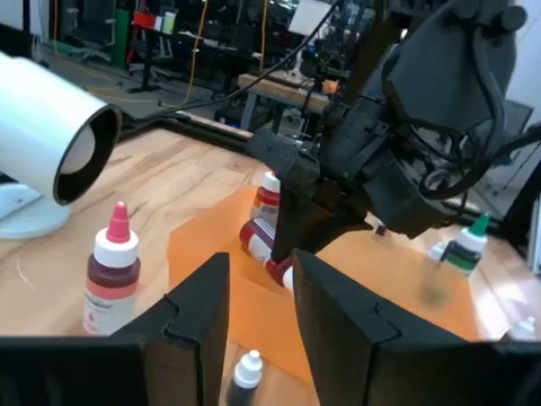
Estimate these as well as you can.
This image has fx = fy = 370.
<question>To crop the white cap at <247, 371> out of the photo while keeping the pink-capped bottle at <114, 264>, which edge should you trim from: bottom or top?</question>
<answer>bottom</answer>
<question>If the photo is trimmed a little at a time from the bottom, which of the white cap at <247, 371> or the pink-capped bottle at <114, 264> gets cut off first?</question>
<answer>the white cap</answer>
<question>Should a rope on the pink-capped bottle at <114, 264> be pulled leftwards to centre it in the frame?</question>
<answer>no</answer>
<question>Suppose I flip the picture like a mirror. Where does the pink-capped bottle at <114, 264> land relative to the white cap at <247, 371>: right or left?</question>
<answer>right</answer>
